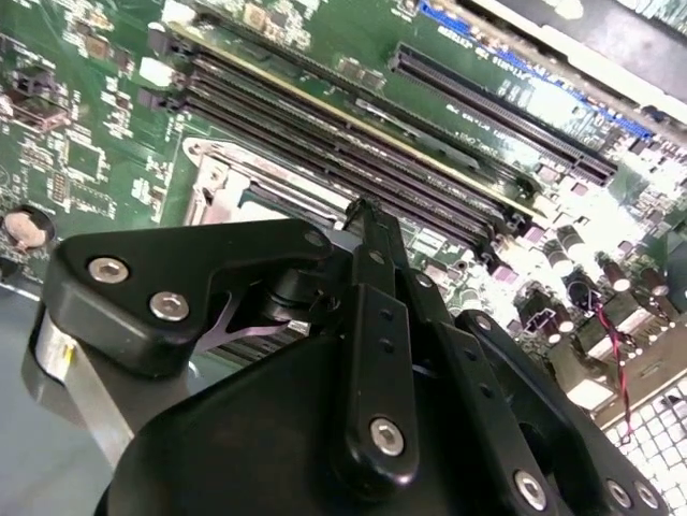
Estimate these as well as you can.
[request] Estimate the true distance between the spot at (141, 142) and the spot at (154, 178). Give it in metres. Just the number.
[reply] 0.017
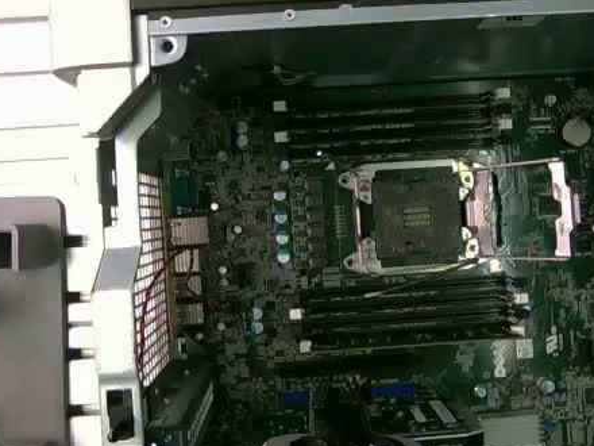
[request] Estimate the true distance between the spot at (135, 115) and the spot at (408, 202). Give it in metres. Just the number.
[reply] 0.199
